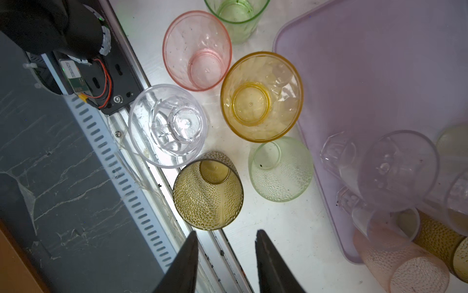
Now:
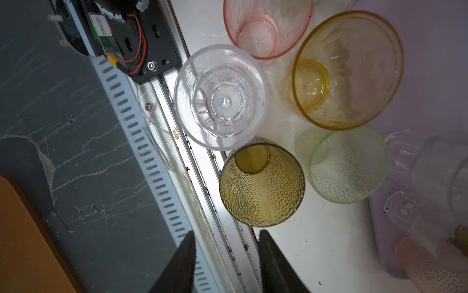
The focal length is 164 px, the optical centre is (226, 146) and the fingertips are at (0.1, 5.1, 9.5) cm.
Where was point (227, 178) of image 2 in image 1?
[184, 191]
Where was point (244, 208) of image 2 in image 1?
[202, 215]
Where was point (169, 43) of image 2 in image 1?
[132, 79]
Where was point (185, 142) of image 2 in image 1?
[156, 161]
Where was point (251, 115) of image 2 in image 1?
[205, 134]
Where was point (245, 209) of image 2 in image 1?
[203, 216]
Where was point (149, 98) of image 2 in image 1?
[118, 126]
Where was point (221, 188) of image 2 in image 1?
[176, 200]
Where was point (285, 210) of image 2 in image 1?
[233, 213]
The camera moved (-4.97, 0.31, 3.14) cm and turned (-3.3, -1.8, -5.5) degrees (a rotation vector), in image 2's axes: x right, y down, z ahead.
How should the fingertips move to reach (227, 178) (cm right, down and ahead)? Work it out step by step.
Match in image 1: (184, 191)
Lens distortion: small
Without the rotation = (184, 191) rotated by (3.3, 1.8, 5.5) degrees = (186, 177)
Parallax in x = 186 − 227 = -41 px
Pixels from centre = 186 − 226 = -40 px
Depth = (focal length × move right − pixels from centre × move ahead) ÷ parallax = (164 × (-4.97) − (-40) × 3.14) ÷ (-41) = (-815.08 − (-125.6)) ÷ (-41) = -689.48 ÷ (-41) = 16.8 cm
Right of the camera ≈ 0.1 cm
Down from the camera ≈ 3.1 cm
From the fingertips = (right, down, depth) − fingertips = (0.1, 3.1, 16.8) − (0.1, 5.1, 9.5) = (0.0, -2.0, 7.3) cm
If I closed now, would that point be between the fingertips? no
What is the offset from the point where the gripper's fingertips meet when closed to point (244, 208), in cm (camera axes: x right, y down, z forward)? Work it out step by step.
Match in image 1: (202, 215)
Lens distortion: small
Without the rotation = (202, 215) rotated by (3.3, 1.8, 5.5) degrees = (202, 202)
Parallax in x = 202 − 244 = -42 px
Pixels from centre = 202 − 226 = -24 px
Depth = (focal length × move right − pixels from centre × move ahead) ÷ parallax = (164 × (-4.97) − (-24) × 3.14) ÷ (-42) = (-815.08 − (-75.36)) ÷ (-42) = -739.72 ÷ (-42) = 17.6 cm
Right of the camera ≈ 1.9 cm
Down from the camera ≈ 6.2 cm
From the fingertips = (right, down, depth) − fingertips = (1.9, 6.2, 17.6) − (0.1, 5.1, 9.5) = (1.8, 1.1, 8.1) cm
If I closed now, would that point be between the fingertips? no
